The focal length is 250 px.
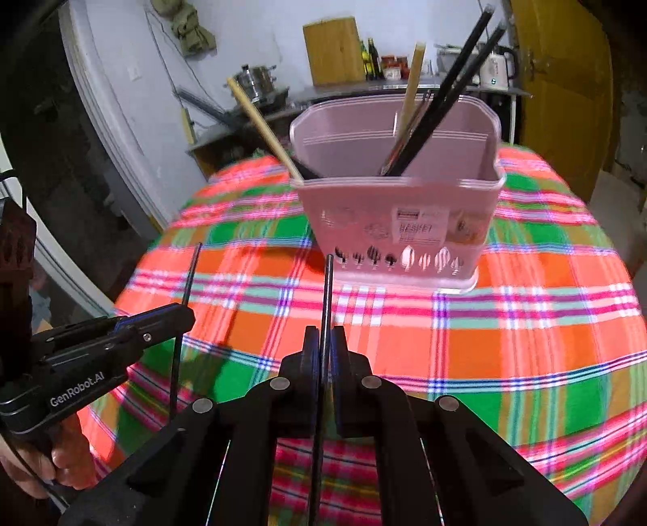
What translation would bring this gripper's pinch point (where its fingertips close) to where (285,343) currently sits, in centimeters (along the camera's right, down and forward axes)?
(-3.2, 2.5, 7.6)

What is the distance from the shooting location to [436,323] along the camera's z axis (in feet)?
0.593

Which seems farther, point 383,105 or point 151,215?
point 151,215

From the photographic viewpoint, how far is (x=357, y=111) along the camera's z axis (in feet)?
0.605

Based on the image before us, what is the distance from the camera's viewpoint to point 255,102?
3.249 ft

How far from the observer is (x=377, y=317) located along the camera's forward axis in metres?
0.200

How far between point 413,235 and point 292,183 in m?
0.093

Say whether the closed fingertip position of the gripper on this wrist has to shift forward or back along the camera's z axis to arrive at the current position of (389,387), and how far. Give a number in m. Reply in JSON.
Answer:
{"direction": "back", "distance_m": 0.054}

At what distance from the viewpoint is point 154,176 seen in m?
1.001

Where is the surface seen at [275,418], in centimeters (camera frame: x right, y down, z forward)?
(-1.4, 4.5, 6.5)

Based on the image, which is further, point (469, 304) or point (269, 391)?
point (469, 304)

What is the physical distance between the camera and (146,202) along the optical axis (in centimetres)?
107.9

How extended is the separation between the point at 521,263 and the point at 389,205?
159 millimetres

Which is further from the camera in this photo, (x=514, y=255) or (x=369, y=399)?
(x=514, y=255)

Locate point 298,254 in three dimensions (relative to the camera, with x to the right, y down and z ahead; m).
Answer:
(-0.025, -0.018, 0.266)

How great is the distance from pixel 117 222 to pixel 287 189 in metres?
2.829

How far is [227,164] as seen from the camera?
1337mm

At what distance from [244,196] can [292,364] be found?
1.207 feet

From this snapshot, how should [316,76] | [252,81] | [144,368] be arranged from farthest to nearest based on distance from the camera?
[316,76]
[252,81]
[144,368]

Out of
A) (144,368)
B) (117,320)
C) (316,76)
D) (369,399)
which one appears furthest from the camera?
(316,76)

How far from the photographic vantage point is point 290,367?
9.0cm

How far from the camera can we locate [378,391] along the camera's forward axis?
0.243 feet

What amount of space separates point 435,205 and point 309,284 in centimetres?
14.0

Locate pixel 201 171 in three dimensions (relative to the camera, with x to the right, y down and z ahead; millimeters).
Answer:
(-720, -596, 1279)

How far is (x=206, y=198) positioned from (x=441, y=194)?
1.523ft

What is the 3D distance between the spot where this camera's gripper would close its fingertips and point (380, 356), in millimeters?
71

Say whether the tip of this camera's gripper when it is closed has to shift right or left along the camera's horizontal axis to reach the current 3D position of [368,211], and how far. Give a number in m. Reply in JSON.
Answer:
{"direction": "right", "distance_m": 0.030}
